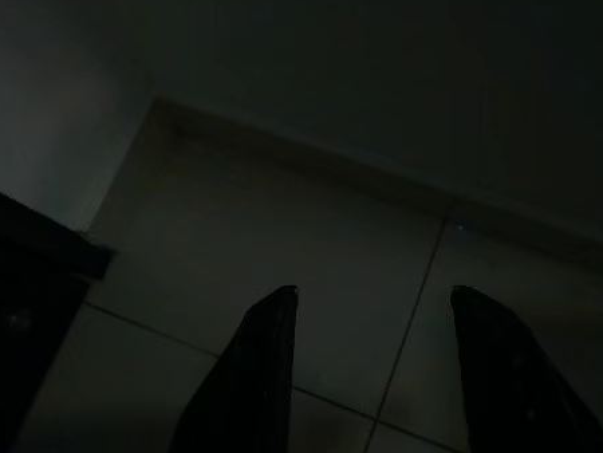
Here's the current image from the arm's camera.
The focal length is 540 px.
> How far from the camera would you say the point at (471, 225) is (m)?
Close to 0.686m.
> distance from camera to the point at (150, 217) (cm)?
The point at (150, 217) sits about 76.3cm away.
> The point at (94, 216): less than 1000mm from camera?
yes
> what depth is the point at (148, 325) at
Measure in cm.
Close to 71.6cm.
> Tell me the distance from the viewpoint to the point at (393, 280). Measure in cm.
Estimated at 68.3cm.
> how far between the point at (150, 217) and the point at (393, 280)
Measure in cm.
Looks like 34.3cm.
